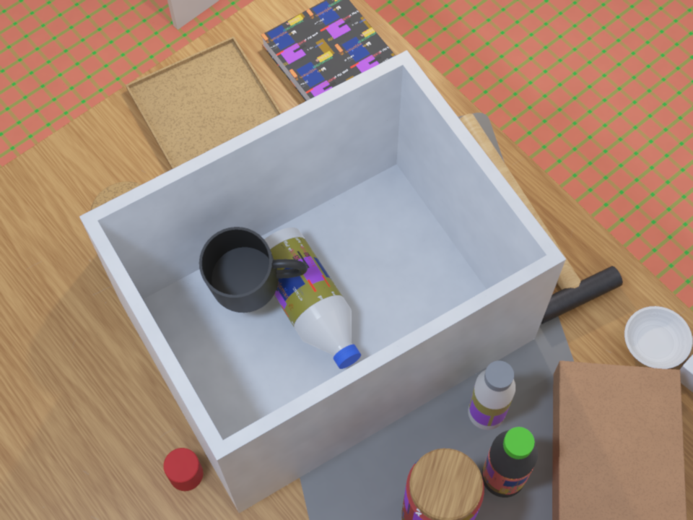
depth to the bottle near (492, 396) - 1.19m.
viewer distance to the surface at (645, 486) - 1.21m.
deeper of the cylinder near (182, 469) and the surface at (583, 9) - The surface at (583, 9).
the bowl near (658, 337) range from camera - 1.33m.
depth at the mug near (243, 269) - 1.30m.
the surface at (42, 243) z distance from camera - 1.39m.
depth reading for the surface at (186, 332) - 1.33m.
